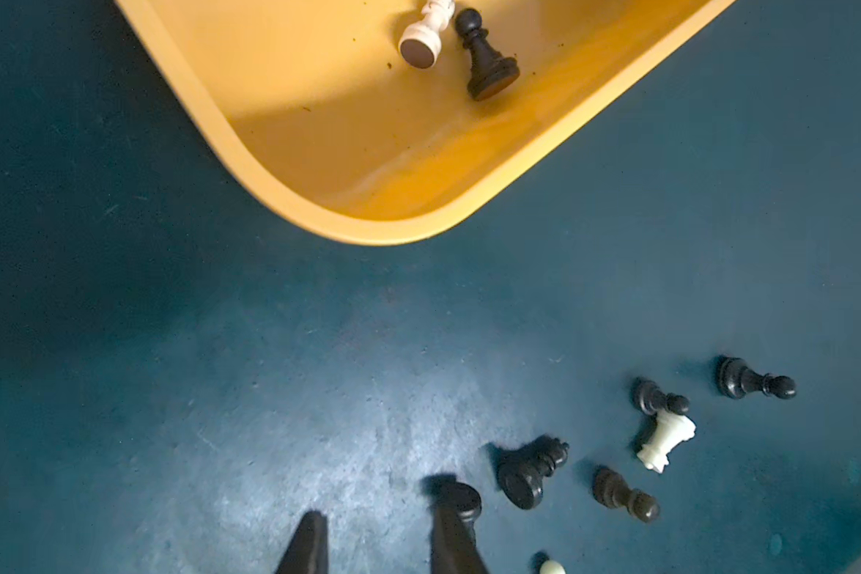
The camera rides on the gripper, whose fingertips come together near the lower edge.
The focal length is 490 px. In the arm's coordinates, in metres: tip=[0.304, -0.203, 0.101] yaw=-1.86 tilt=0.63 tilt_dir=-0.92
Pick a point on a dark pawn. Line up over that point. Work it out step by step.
Dark pawn: pixel (494, 71)
Where the gripper would land: (280, 425)
Gap right in the picture ≈ 0.079 m
Gap up in the picture ≈ 0.125 m
Picture right, in the arm's axes = (cos(yaw), sin(yaw)) = (cos(-1.86), sin(-1.86)) = (-0.285, -0.958)
Picture up, in the arm's axes = (-sin(yaw), cos(yaw)) = (0.958, -0.285)
Move = gap right · picture right + gap up · picture up = 0.079 · (-0.285, -0.958) + 0.125 · (0.958, -0.285) = (0.097, -0.111) m
New position = tip + move = (0.304, -0.203) + (0.097, -0.111) = (0.401, -0.314) m
Length of the move = √(0.097² + (-0.111)²) = 0.147 m
Already lined up (within 0.02 m)? 0.147 ≥ 0.02, so no
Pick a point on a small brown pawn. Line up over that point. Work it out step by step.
Small brown pawn: pixel (615, 495)
Where the gripper would land: (280, 425)
Gap right in the picture ≈ 0.153 m
Gap up in the picture ≈ -0.044 m
Picture right, in the arm's axes = (cos(yaw), sin(yaw)) = (cos(-1.86), sin(-1.86)) = (-0.285, -0.958)
Picture up, in the arm's axes = (-sin(yaw), cos(yaw)) = (0.958, -0.285)
Move = gap right · picture right + gap up · picture up = 0.153 · (-0.285, -0.958) + (-0.044) · (0.958, -0.285) = (-0.086, -0.134) m
New position = tip + move = (0.304, -0.203) + (-0.086, -0.134) = (0.218, -0.337) m
Length of the move = √((-0.086)² + (-0.134)²) = 0.159 m
Already lined up (within 0.02 m)? 0.159 ≥ 0.02, so no
